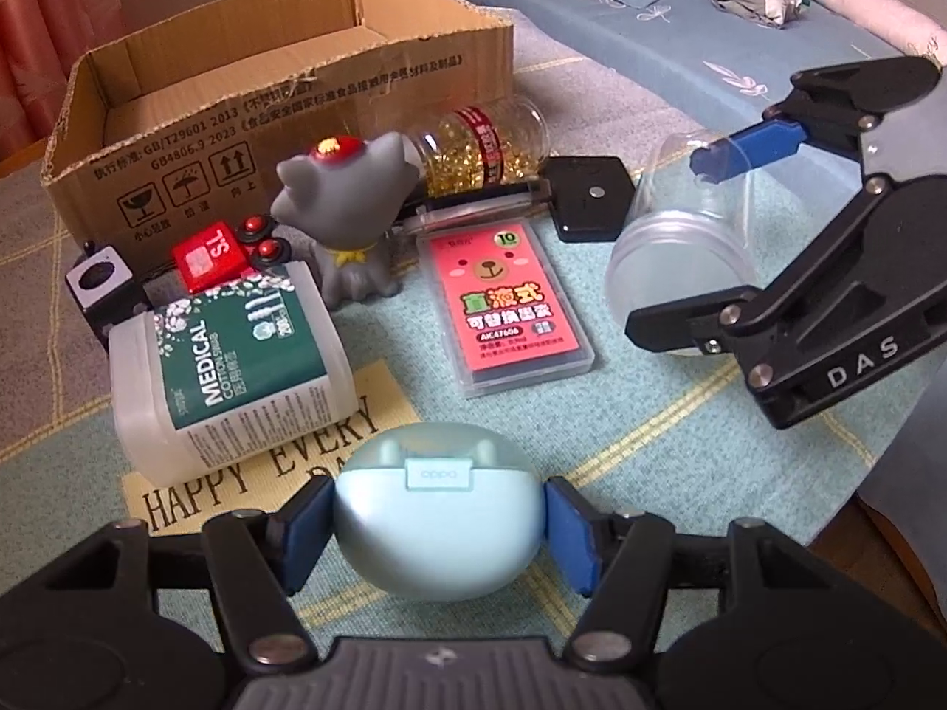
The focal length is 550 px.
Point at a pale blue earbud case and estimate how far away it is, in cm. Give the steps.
Position in the image: (438, 511)
Edges: (334, 512), (545, 512)
Apparent size = 545 - 334 = 211 px
Physical size ≈ 5.5 cm
Depth = focal length * physical size / apparent size = 550 * 5.5 / 211 = 14.3 cm
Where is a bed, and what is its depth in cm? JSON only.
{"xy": [706, 23], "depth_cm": 79.1}
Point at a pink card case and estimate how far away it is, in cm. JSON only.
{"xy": [506, 304], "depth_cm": 22.8}
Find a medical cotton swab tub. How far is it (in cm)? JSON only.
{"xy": [226, 370], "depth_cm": 17.3}
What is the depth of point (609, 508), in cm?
18.4
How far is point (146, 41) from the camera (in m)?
0.35
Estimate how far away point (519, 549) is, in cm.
13.3
